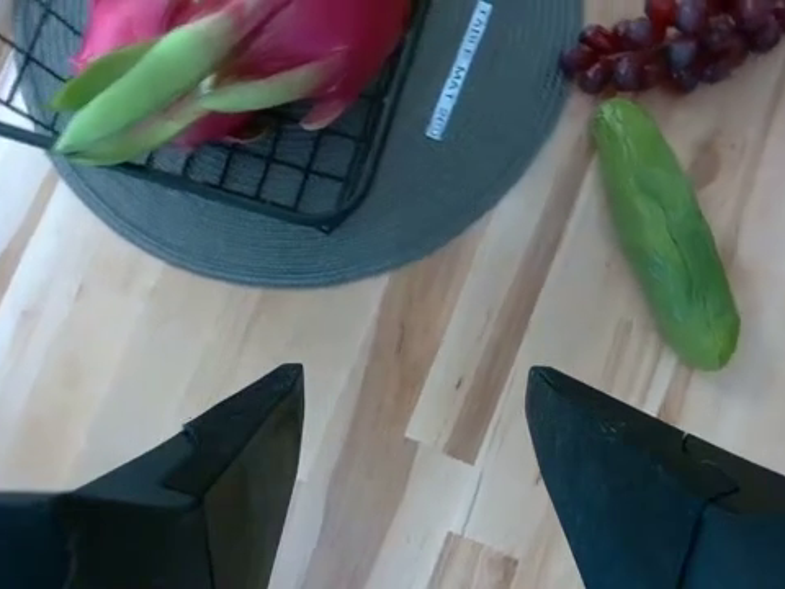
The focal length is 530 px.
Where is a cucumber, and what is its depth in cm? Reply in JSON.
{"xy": [666, 239], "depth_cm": 28.2}
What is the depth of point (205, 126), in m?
0.281
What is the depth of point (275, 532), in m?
0.085
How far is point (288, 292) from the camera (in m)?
0.323
